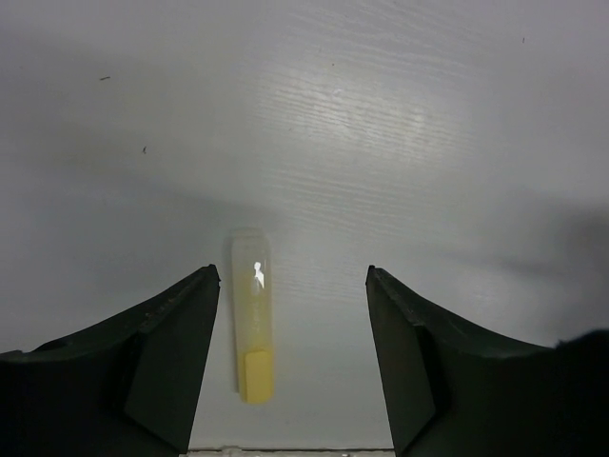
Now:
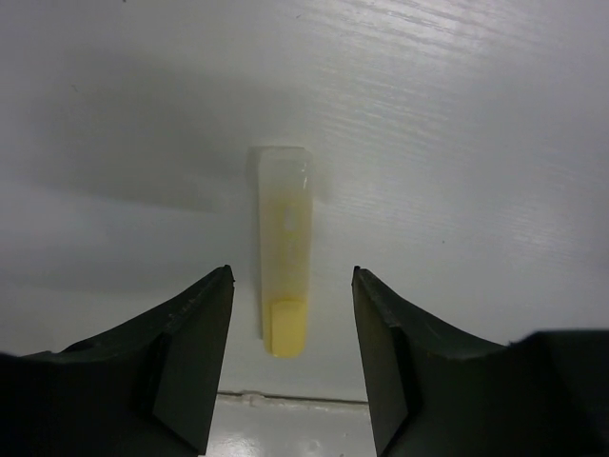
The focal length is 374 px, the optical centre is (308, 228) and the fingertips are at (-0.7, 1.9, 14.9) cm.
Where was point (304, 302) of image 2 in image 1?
[270, 354]
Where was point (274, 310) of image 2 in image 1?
[247, 360]
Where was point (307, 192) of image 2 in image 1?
[266, 268]
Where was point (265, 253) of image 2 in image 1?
[238, 314]
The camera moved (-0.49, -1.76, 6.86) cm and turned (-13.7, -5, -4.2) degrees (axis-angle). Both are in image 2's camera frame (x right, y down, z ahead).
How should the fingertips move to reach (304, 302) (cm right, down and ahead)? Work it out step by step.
In image 1: (270, 354)
Lens distortion: small
Without the rotation = (270, 354) rotated by (13.7, 5, 4.2) degrees = (298, 258)
Parallax in y = 258 - 302 = -44 px
Pixels from centre = 258 - 228 = 30 px
Depth = (focal length * move down - pixels from centre * move ahead) / parallax = (374 * (-1.76) - 30 * 6.86) / (-44) = (-658.24 - 205.8) / (-44) = -864.04 / (-44) = 19.6 cm
Right of the camera = (x - centre x) * depth / focal length = (304 - 308) * 19.6 / 374 = -0.2 cm
Down from the camera = (y - centre y) * depth / focal length = (302 - 228) * 19.6 / 374 = 3.9 cm
Offset = (right, down, depth) - fingertips = (-0.2, 3.9, 19.6) - (-0.7, 1.9, 14.9) = (0.5, 2.0, 4.7) cm
Between the fingers? no
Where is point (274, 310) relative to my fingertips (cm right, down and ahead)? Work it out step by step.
In image 1: (247, 360)
Lens distortion: small
Without the rotation = (247, 360) rotated by (13.7, 5, 4.2) degrees = (277, 261)
Parallax in y = 261 - 310 = -49 px
Pixels from centre = 261 - 228 = 33 px
Depth = (focal length * move down - pixels from centre * move ahead) / parallax = (374 * (-1.76) - 33 * 6.86) / (-49) = (-658.24 - 226.38) / (-49) = -884.62 / (-49) = 18.1 cm
Right of the camera = (x - centre x) * depth / focal length = (274 - 308) * 18.1 / 374 = -1.6 cm
Down from the camera = (y - centre y) * depth / focal length = (310 - 228) * 18.1 / 374 = 4.0 cm
Offset = (right, down, depth) - fingertips = (-1.6, 4.0, 18.1) - (-0.7, 1.9, 14.9) = (-0.9, 2.1, 3.2) cm
Between the fingers? no
